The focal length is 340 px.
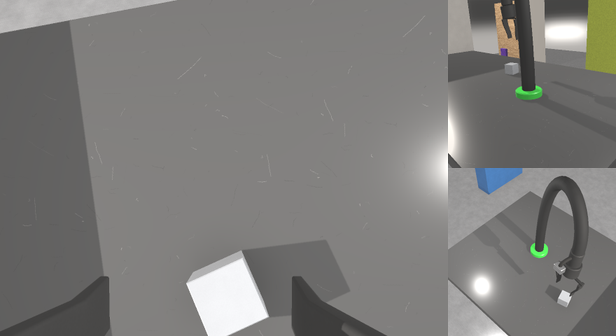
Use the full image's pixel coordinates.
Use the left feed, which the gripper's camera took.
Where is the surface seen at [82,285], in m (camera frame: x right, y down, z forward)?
(-0.124, 0.103, 0.297)

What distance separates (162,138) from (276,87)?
4.58 inches

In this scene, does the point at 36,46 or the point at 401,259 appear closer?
the point at 401,259

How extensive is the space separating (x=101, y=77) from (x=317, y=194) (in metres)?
0.229

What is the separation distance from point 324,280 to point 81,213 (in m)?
0.224

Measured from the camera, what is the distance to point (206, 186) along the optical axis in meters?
0.305

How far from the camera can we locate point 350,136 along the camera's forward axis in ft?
1.008

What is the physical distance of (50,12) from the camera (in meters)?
1.117

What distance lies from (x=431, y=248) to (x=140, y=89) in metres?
0.298

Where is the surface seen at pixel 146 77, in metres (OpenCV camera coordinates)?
(-0.074, -0.085, 0.319)

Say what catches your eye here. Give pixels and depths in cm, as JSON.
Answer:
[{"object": "cube", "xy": [227, 296], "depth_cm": 24.8}]

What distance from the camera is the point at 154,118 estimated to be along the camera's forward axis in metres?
0.314

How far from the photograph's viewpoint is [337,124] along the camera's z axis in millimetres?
309

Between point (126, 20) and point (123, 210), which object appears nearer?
point (123, 210)

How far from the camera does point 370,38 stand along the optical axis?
318 mm

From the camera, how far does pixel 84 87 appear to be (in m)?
0.319

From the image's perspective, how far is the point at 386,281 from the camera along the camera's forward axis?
0.956ft

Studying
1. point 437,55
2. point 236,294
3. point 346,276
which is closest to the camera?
point 236,294
